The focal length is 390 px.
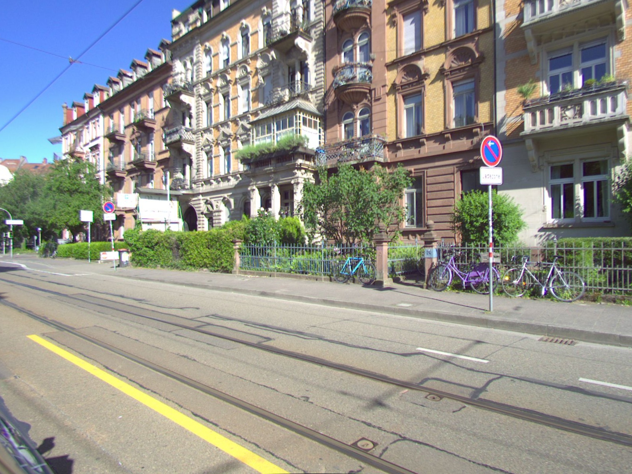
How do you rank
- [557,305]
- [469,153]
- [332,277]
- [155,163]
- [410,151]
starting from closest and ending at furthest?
[557,305]
[332,277]
[469,153]
[410,151]
[155,163]

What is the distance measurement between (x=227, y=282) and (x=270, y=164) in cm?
891

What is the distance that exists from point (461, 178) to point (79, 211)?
32.4 metres

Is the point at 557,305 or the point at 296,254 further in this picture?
the point at 296,254

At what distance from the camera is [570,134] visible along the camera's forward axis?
13.6 meters

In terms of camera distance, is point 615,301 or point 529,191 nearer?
point 615,301

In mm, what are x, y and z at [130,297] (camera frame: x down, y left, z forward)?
(1666, 5273, 11291)

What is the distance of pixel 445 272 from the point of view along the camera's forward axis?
1046 centimetres

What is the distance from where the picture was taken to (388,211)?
1280 centimetres

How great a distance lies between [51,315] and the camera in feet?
27.4

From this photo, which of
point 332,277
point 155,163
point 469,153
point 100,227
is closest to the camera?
point 332,277

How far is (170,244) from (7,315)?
12.4 metres

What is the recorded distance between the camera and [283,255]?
17.1 meters

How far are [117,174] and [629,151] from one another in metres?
39.2

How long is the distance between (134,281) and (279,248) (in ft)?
23.1

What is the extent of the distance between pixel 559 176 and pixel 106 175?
39.2m

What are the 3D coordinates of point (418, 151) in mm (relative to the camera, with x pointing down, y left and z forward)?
(-3768, -4606, 17733)

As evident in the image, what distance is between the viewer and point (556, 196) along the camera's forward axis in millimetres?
14579

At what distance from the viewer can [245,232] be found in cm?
1699

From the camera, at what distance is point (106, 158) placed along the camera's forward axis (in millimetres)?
42088

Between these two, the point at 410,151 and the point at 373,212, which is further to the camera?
the point at 410,151

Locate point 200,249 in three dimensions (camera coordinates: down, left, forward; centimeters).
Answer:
(57, 542, 1854)

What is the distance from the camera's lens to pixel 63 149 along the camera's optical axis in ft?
168
